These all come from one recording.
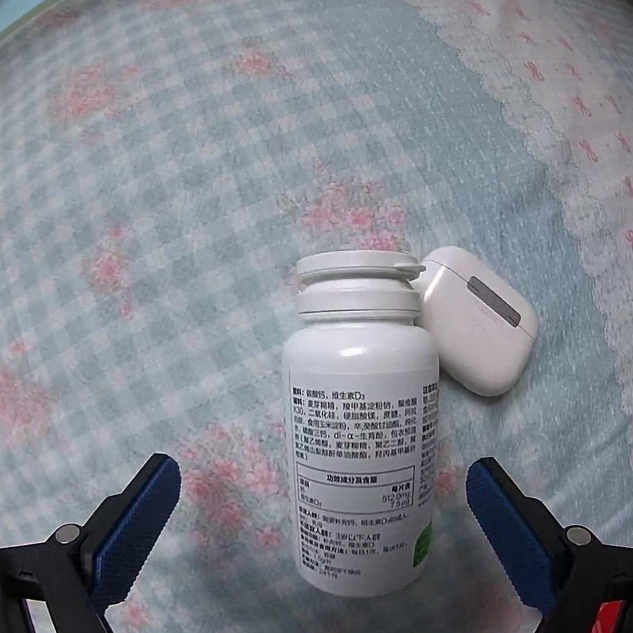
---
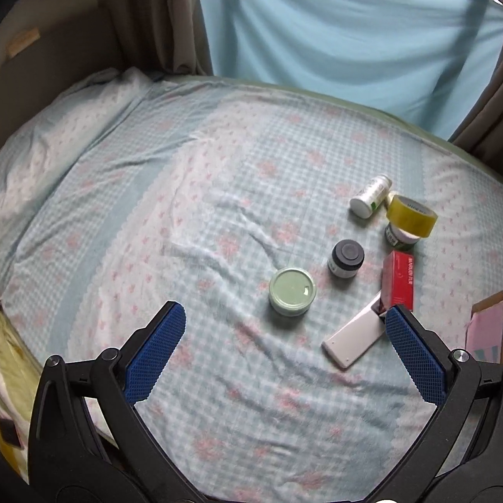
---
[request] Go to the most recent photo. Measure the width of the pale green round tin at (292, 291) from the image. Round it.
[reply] Roughly 7 cm.
